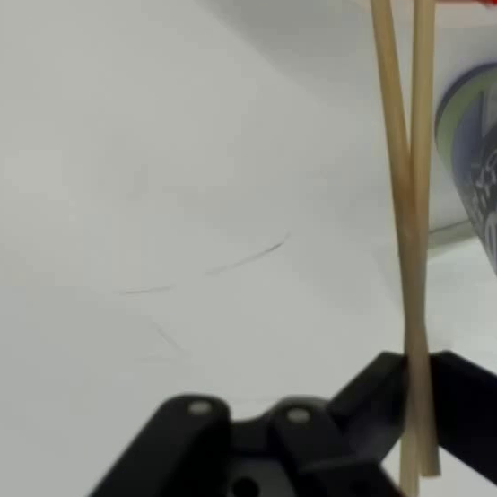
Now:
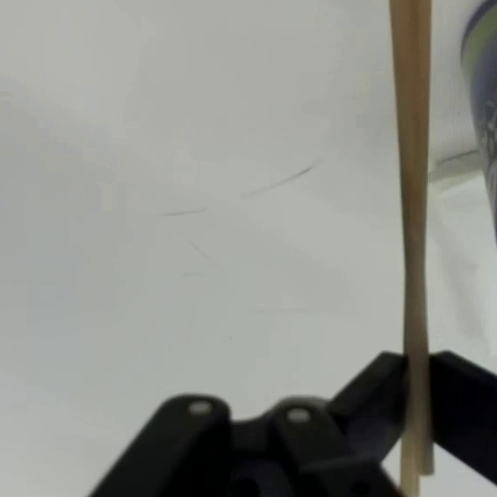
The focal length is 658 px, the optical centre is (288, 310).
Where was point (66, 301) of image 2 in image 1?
[14, 388]
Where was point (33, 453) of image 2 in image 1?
out of view
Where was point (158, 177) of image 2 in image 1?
[124, 250]
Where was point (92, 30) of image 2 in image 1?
[67, 98]
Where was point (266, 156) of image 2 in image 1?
[239, 229]
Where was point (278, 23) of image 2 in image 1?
[255, 96]
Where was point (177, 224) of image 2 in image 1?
[141, 301]
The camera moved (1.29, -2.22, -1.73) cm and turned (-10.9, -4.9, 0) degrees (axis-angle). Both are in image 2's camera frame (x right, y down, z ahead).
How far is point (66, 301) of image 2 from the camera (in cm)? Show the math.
In image 1: (14, 388)
Lens distortion: small
With the camera's turn undone = (14, 388) rotated by (10.9, 4.9, 0) degrees = (79, 262)
Parallax in y = 262 - 301 = -39 px
Pixels from centre = 262 - 310 = -48 px
Depth = (focal length * move down - pixels from centre * move ahead) / parallax = (658 * (-2.22) - (-48) * (-1.73)) / (-39) = (-1460.76 - 83.04) / (-39) = -1543.8 / (-39) = 39.6 cm
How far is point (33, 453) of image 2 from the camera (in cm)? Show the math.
In image 1: out of view, so can't triangulate
Estimated depth ~ 50.6 cm
